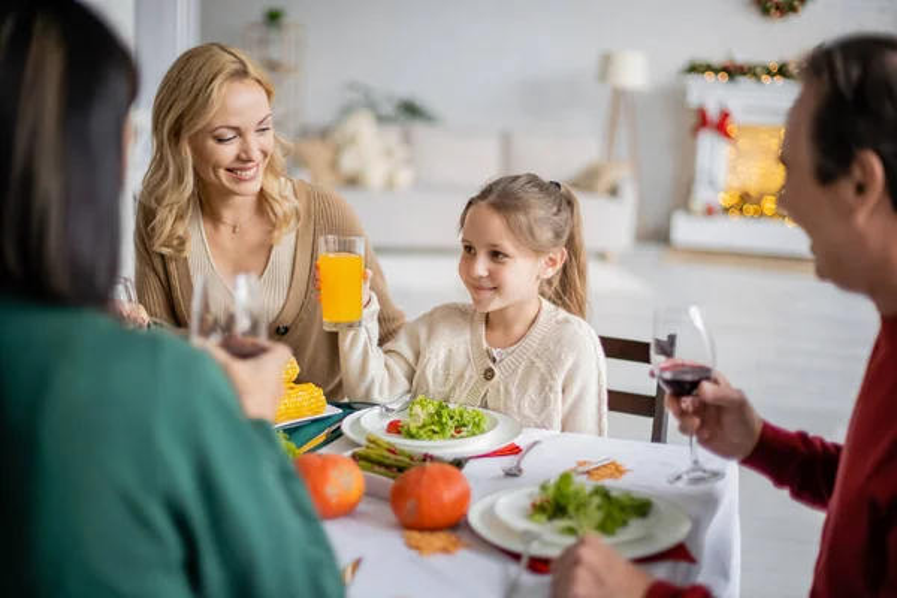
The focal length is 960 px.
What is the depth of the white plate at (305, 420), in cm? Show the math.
Edges: (273, 426), (339, 407)
True size across the view ≈ 12.5 cm
Size in the image = √((339 − 273)² + (426 − 407)²) = 69 px
Depth = focal length × true size ÷ size in the image = 960 × 12.5 ÷ 69 = 173.9 cm
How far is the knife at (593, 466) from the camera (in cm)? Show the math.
Edges: (572, 472), (611, 458)
True size across the view ≈ 6.8 cm
Size in the image = √((611 − 572)² + (472 − 458)²) = 41 px
Depth = focal length × true size ÷ size in the image = 960 × 6.8 ÷ 41 = 159.2 cm
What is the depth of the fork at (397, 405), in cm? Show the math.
Edges: (381, 409), (411, 400)
True size across the view ≈ 5.8 cm
Size in the image = √((411 − 381)² + (409 − 400)²) = 31 px
Depth = focal length × true size ÷ size in the image = 960 × 5.8 ÷ 31 = 179.6 cm
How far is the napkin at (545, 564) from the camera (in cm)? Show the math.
Edges: (518, 561), (691, 553)
True size across the view ≈ 22.0 cm
Size in the image = √((691 − 518)² + (561 − 553)²) = 173 px
Depth = focal length × true size ÷ size in the image = 960 × 22.0 ÷ 173 = 122.1 cm
